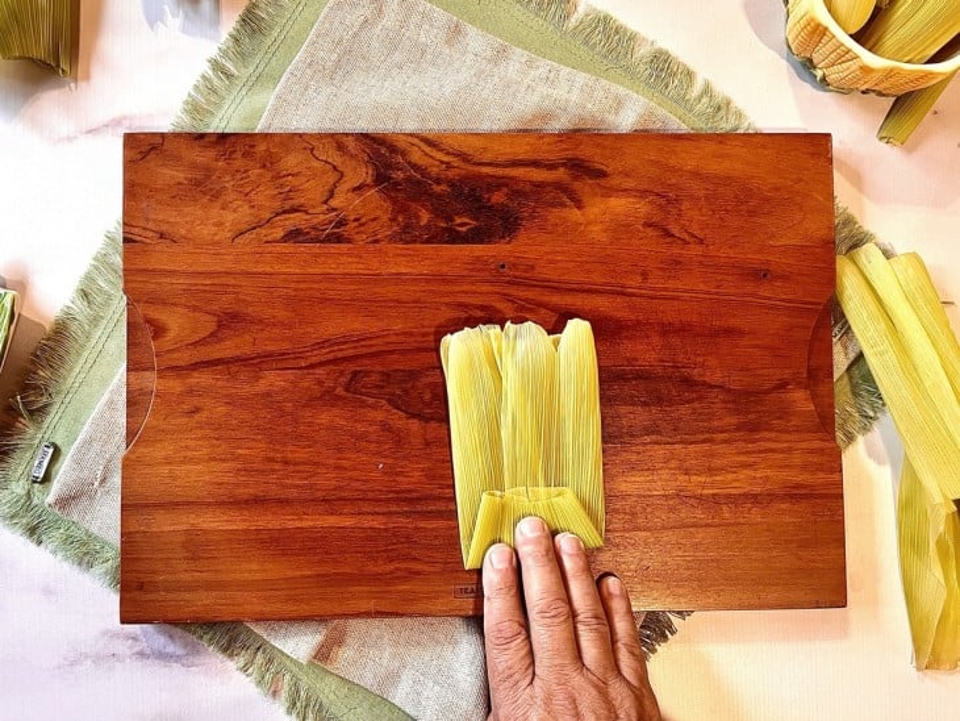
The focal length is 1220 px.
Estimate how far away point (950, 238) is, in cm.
82.6
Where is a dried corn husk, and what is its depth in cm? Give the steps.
Location: (525, 433)
Edge pixels: (512, 541), (520, 325)
Size in the image = sqrt((520 - 512)**2 + (541 - 325)**2) = 216 px
True size ~ 13.3 cm
Distance from the camera = focal length * true size / size in the image = 1220 * 13.3 / 216 = 75.1 cm
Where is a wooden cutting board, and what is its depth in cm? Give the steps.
Location: (426, 261)
Edge pixels: (132, 376), (826, 345)
Size in the image = sqrt((826 - 132)**2 + (376 - 345)**2) = 695 px
True size ~ 43.8 cm
Distance from the camera = focal length * true size / size in the image = 1220 * 43.8 / 695 = 76.9 cm
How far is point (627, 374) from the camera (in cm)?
77.1
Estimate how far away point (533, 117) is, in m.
0.806
